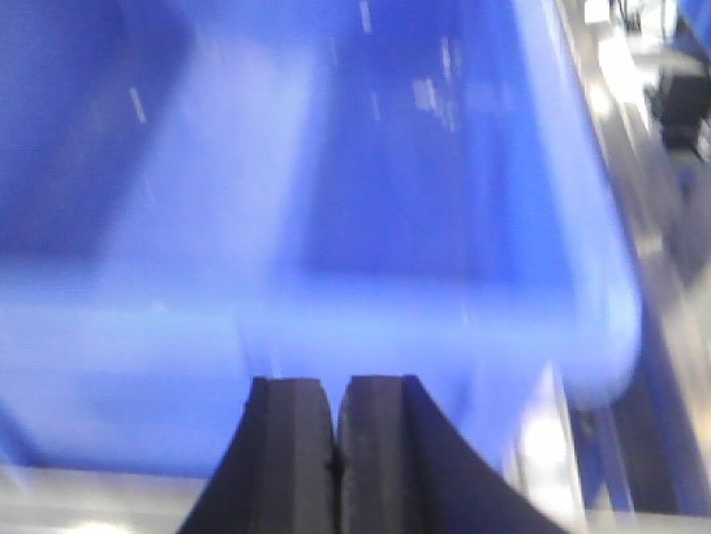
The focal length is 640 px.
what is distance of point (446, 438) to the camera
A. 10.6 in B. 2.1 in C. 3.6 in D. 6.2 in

C.

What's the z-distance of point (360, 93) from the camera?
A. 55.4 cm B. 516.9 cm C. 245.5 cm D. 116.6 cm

A.

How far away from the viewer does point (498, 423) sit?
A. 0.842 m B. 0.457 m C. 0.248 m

C.

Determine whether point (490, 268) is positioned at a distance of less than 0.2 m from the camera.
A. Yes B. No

B.

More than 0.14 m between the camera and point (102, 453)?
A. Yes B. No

A.

